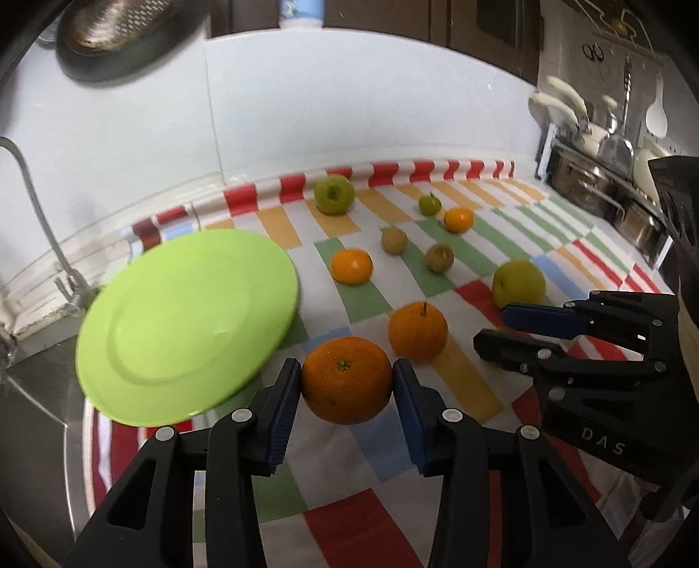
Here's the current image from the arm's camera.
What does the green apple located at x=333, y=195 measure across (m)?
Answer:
~0.049 meters
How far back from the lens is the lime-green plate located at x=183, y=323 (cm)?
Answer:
~19.0 centimeters
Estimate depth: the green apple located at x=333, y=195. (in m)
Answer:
~0.297 meters
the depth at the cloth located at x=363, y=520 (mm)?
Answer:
~105 millimeters
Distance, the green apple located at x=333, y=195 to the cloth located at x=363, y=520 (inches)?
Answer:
~12.0 inches
